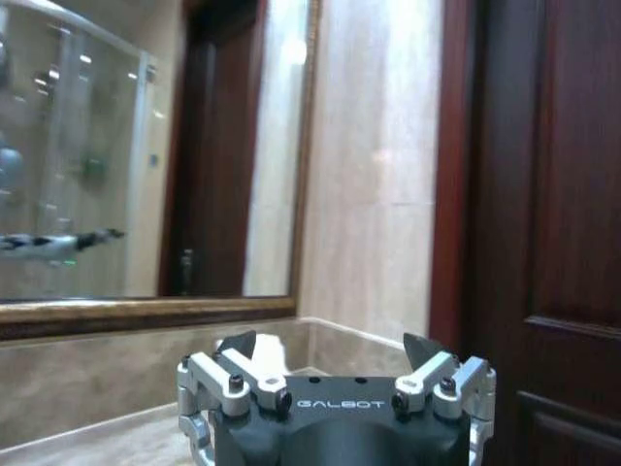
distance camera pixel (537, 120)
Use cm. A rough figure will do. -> 78 centimeters.
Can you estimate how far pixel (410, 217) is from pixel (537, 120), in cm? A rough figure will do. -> 35 centimeters.
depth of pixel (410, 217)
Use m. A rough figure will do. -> 0.87 meters.
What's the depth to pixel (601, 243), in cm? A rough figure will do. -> 69 centimeters.
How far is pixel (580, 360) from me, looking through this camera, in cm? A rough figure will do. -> 69 centimeters.
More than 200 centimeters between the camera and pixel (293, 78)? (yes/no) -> No.
